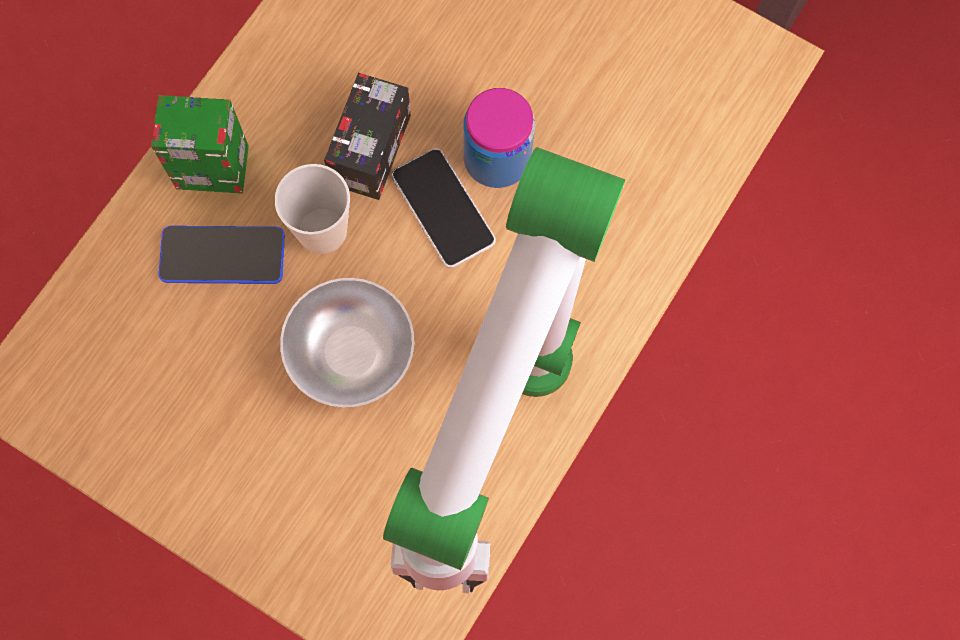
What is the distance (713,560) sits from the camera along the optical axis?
2375 mm

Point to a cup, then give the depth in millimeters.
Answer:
(314, 206), 1574 millimeters

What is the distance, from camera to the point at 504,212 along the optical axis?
1.589 m

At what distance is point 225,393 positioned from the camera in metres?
1.520

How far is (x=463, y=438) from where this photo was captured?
3.333 feet

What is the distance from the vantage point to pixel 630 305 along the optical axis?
1557 mm

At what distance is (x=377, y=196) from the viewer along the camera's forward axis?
157.9 centimetres

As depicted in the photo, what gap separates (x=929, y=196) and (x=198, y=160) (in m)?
1.662

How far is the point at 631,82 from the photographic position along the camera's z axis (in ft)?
5.382

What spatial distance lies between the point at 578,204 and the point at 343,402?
2.111 feet

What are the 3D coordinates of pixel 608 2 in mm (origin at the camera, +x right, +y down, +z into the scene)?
(170, -421, 1672)

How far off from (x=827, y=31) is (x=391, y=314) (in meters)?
1.558

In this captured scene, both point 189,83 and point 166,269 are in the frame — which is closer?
point 166,269

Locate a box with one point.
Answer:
[369, 134]

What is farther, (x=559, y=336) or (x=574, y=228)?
(x=559, y=336)

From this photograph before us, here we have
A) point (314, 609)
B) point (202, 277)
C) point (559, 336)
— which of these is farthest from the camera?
point (202, 277)

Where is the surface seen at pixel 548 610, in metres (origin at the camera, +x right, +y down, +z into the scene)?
(0.127, 0.540, 2.346)

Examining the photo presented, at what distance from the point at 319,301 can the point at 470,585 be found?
0.429m

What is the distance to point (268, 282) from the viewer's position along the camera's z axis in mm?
1552
